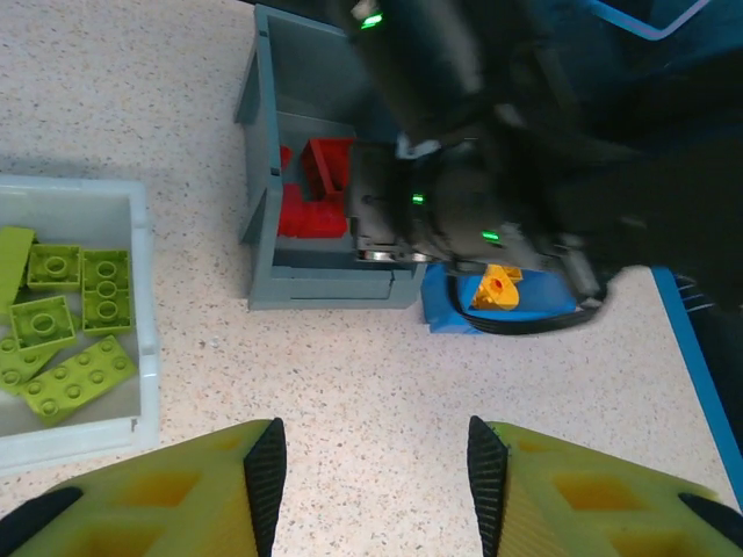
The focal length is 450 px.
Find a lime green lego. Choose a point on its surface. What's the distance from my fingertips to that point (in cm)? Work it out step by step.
Where the fingertips would meet: at (377, 443), depth ≈ 9.3 cm
Lime green lego: at (63, 389), depth ≈ 30.2 cm
Forward = object depth - fingertip depth = 30.2 - 9.3 = 20.9 cm
Right of the fingertips ≈ -21.0 cm
Down from the fingertips ≈ 4.1 cm
Total distance = sqrt(forward^2 + right^2 + down^2) = sqrt(20.9^2 + (-21.0)^2 + 4.1^2) = 29.9 cm
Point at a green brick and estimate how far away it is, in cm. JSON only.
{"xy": [42, 324], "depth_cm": 30.5}
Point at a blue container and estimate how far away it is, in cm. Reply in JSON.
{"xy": [546, 296], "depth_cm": 49.8}
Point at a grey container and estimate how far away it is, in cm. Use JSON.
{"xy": [308, 89], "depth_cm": 47.2}
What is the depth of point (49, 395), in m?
0.298
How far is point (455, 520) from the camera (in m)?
0.409
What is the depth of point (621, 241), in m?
0.121
